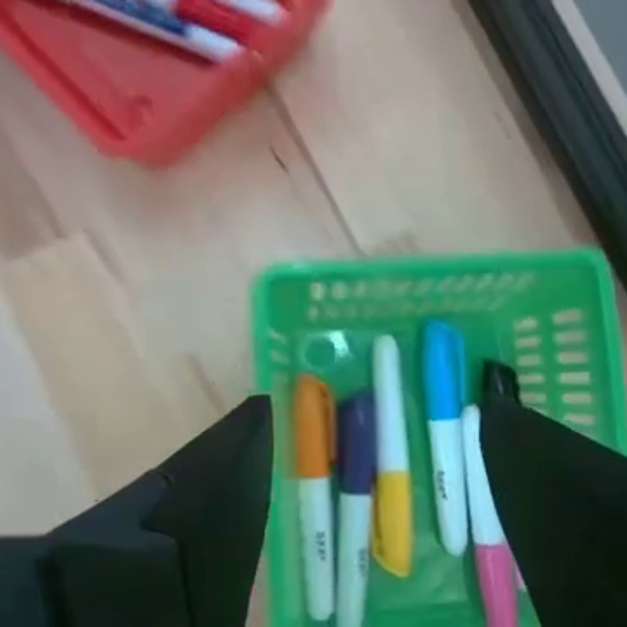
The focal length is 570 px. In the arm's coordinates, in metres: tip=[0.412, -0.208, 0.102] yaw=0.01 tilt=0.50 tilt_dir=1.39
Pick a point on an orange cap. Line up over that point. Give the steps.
Orange cap: pixel (314, 406)
Where the gripper would land: (323, 400)
Error right in the picture ≈ -0.003 m
Error up in the picture ≈ -0.002 m
Picture right, in the arm's axes = (cos(yaw), sin(yaw)) = (cos(0.01), sin(0.01)) = (1.000, 0.010)
Picture up, in the arm's axes = (-sin(yaw), cos(yaw)) = (-0.010, 1.000)
Move = error right * picture right + error up * picture up = -0.003 * (1.000, 0.010) + (-0.002) * (-0.010, 1.000) = (-0.003, -0.002) m
New position = tip + move = (0.412, -0.208) + (-0.003, -0.002) = (0.409, -0.210) m
Distance to move = sqrt((-0.003)^2 + (-0.002)^2) = 0.004 m
Already lined up (within 0.02 m)? 0.004 < 0.02, so yes
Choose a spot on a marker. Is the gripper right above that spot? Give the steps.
Marker: pixel (443, 350)
Where the gripper would land: (323, 400)
Error right in the picture ≈ 0.046 m
Error up in the picture ≈ 0.019 m
Picture right, in the arm's axes = (cos(yaw), sin(yaw)) = (cos(0.01), sin(0.01)) = (1.000, 0.010)
Picture up, in the arm's axes = (-sin(yaw), cos(yaw)) = (-0.010, 1.000)
Move = error right * picture right + error up * picture up = 0.046 * (1.000, 0.010) + 0.019 * (-0.010, 1.000) = (0.046, 0.019) m
New position = tip + move = (0.412, -0.208) + (0.046, 0.019) = (0.458, -0.189) m
Distance to move = sqrt(0.046^2 + 0.019^2) = 0.050 m
Lined up (within 0.02 m)? 0.050 >= 0.02, so no
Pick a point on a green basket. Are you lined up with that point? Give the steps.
Green basket: pixel (526, 303)
Where the gripper would land: (323, 400)
Error right in the picture ≈ 0.073 m
Error up in the picture ≈ 0.034 m
Picture right, in the arm's axes = (cos(yaw), sin(yaw)) = (cos(0.01), sin(0.01)) = (1.000, 0.010)
Picture up, in the arm's axes = (-sin(yaw), cos(yaw)) = (-0.010, 1.000)
Move = error right * picture right + error up * picture up = 0.073 * (1.000, 0.010) + 0.034 * (-0.010, 1.000) = (0.073, 0.035) m
New position = tip + move = (0.412, -0.208) + (0.073, 0.035) = (0.485, -0.173) m
Distance to move = sqrt(0.073^2 + 0.035^2) = 0.081 m
Lined up (within 0.02 m)? 0.081 >= 0.02, so no
